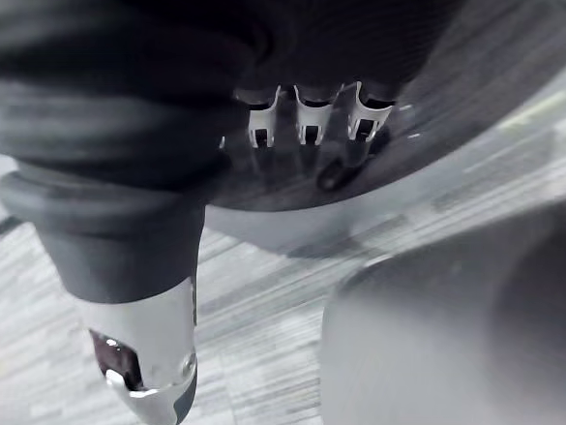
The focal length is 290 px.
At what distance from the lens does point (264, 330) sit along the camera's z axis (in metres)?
0.636

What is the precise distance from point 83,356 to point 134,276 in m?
1.006

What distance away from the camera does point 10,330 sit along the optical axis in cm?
94.5

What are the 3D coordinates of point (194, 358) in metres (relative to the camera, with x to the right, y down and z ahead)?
(-0.035, 0.059, 0.114)

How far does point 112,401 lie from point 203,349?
12.52 inches

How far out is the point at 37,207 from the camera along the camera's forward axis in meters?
0.046

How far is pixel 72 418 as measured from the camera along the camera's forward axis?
0.762 metres

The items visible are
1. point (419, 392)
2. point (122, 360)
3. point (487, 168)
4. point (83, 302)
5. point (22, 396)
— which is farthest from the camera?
point (22, 396)

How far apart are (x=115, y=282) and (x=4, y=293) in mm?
1401

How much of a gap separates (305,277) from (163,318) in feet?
1.902

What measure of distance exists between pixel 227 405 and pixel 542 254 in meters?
0.683

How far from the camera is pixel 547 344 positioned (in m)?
0.093

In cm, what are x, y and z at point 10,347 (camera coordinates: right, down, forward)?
(-92.6, 45.6, 92.3)

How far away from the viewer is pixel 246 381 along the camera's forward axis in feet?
2.031

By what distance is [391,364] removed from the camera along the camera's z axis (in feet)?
0.419

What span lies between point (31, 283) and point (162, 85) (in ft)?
4.229

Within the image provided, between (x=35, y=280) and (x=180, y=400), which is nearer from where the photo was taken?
(x=180, y=400)

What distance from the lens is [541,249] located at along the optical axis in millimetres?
115

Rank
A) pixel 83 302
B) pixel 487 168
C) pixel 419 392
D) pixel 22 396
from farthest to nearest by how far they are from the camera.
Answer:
1. pixel 22 396
2. pixel 487 168
3. pixel 419 392
4. pixel 83 302

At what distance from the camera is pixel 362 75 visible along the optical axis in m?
0.069

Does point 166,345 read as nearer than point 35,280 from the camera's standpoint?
Yes

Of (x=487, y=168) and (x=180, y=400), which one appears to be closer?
(x=180, y=400)

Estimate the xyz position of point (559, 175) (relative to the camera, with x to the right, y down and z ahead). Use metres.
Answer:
(0.479, -0.063, 0.533)
